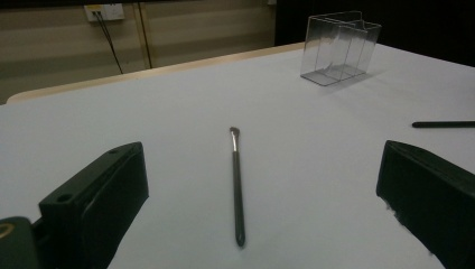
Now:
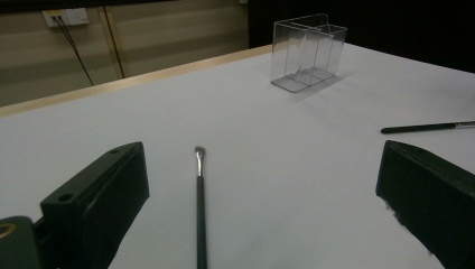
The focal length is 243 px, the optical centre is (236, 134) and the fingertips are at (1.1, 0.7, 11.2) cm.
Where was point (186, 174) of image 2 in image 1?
[219, 151]
